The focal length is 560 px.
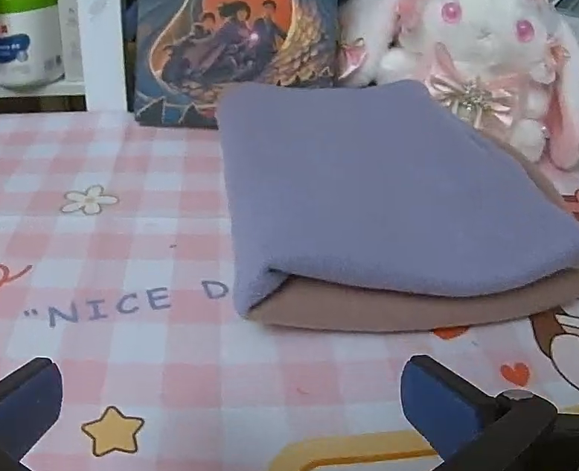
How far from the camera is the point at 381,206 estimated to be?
0.283 meters

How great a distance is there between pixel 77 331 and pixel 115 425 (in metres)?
0.063

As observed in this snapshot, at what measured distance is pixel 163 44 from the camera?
1.424 feet

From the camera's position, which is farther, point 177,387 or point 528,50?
point 528,50

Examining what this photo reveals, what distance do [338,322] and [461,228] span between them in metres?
0.079

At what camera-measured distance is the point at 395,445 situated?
22.0 centimetres

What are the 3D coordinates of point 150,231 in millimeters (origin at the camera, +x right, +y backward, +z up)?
(-85, -334, 2)

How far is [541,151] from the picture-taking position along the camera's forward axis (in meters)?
0.446

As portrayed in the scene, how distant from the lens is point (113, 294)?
0.929 ft

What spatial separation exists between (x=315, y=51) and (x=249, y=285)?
0.793 ft

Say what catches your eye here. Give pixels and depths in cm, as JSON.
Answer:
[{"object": "folded cloth", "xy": [394, 206], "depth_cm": 28.4}]

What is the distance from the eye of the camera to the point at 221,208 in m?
0.362

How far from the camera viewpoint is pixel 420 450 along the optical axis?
0.717 feet

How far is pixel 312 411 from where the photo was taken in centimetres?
23.3

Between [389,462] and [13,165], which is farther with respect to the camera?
[13,165]

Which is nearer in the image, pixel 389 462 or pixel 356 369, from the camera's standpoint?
pixel 389 462

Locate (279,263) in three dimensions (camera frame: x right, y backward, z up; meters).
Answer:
(-0.004, -0.241, -0.012)

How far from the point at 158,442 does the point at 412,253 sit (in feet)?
0.466
